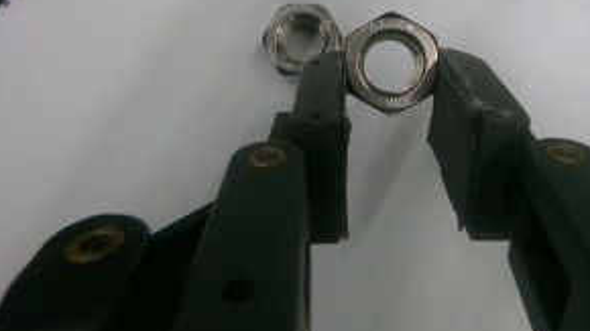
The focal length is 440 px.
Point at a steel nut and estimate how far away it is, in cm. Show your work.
Location: (302, 19)
Edges: (270, 54), (328, 17)
Size in pixels = √((328 − 270)² + (54 − 17)²) = 69 px
Real size ≈ 1.9 cm
Distance from the camera = focal length × real size / size in pixels = 440 × 1.9 / 69 = 12.1 cm
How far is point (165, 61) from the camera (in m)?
0.134
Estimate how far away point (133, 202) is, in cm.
12.9
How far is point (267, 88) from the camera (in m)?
0.134
